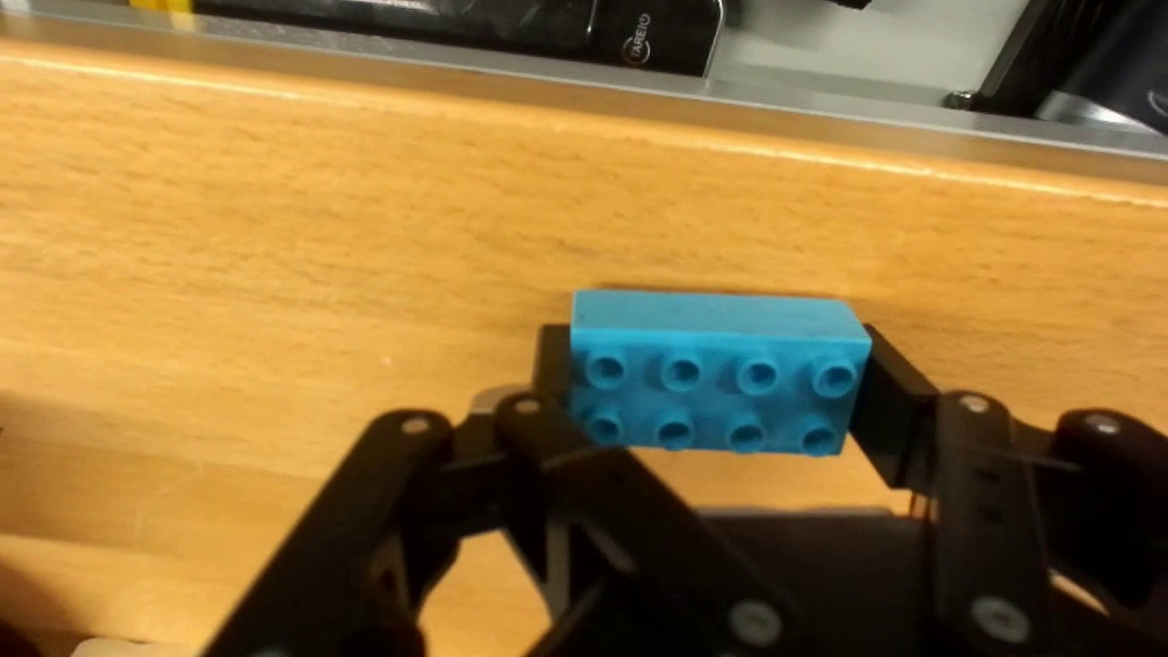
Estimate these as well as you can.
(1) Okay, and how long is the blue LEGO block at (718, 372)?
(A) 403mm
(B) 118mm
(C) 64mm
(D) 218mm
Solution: (C) 64mm
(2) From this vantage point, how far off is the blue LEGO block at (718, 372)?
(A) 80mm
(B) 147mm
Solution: (B) 147mm
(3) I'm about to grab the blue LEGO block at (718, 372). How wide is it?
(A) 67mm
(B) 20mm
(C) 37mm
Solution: (C) 37mm
